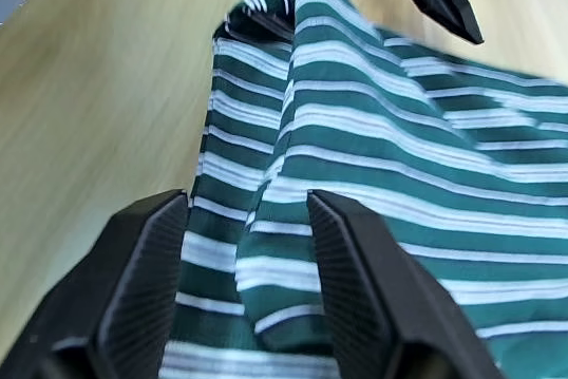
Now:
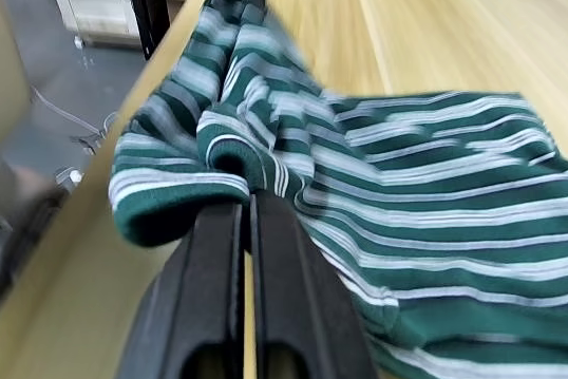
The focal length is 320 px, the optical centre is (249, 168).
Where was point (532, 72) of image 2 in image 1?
[558, 61]
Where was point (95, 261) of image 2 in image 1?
[26, 146]
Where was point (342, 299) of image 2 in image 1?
on the gripper
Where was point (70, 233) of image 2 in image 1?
out of view
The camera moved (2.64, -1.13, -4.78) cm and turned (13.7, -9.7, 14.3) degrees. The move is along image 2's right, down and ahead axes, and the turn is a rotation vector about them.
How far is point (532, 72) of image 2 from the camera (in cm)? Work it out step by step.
In image 1: (558, 61)
Lens distortion: small
Without the rotation = (558, 61) rotated by (-13.7, 9.7, -14.3) degrees = (615, 43)
Disparity in x = 615 - 532 = 83 px
Pixels from centre = 615 - 249 = 366 px
Depth = (focal length * move right - pixels from centre * move ahead) / disparity = (320 * 2.64 - 366 * (-4.78)) / 83 = (844.8 - (-1749.48)) / 83 = 2594.28 / 83 = 31.3 cm
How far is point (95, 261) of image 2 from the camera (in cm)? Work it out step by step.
In image 1: (26, 146)
Lens distortion: small
Without the rotation = (26, 146) rotated by (-13.7, 9.7, -14.3) degrees = (104, 267)
Disparity in x = 104 - 95 = 9 px, too small to triangulate
Depth by eye ≈ 18.6 cm
